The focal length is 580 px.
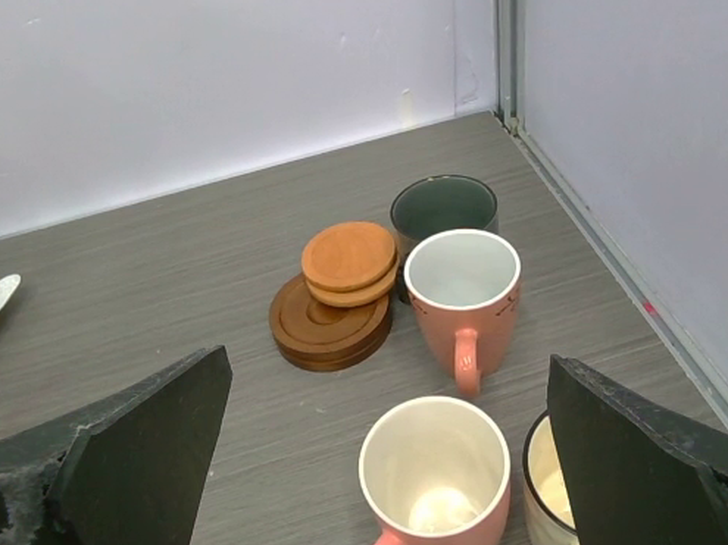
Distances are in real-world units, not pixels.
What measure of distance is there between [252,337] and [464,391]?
0.755ft

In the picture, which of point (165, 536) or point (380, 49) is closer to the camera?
point (165, 536)

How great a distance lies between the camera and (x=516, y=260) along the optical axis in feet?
1.281

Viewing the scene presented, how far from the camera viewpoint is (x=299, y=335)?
1.625 feet

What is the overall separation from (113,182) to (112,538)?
2.391 feet

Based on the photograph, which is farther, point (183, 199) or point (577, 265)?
point (183, 199)

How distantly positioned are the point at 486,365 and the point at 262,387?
7.51 inches

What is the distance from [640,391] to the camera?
421 millimetres

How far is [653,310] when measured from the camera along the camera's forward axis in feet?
1.640

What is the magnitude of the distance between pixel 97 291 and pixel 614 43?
56.5 centimetres

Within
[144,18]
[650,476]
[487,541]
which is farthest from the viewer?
[144,18]

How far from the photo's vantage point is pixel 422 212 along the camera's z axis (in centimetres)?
51.2

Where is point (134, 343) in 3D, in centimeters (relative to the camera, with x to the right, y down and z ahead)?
(-22.0, 6.8, 56.1)

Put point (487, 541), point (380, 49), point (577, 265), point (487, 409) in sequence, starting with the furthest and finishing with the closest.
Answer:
1. point (380, 49)
2. point (577, 265)
3. point (487, 409)
4. point (487, 541)

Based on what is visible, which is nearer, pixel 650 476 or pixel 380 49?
pixel 650 476

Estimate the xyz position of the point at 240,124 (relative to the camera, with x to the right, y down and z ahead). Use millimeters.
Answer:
(-152, -184, 731)

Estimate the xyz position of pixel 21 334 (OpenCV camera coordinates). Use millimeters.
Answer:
(-350, 64, 601)

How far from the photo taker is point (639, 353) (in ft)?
1.465

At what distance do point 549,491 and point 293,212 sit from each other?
1.402 ft

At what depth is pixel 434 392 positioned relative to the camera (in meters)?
0.455

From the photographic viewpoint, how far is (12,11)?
61.4 cm

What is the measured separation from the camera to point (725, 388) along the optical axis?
432 millimetres

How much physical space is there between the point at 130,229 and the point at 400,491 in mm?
497
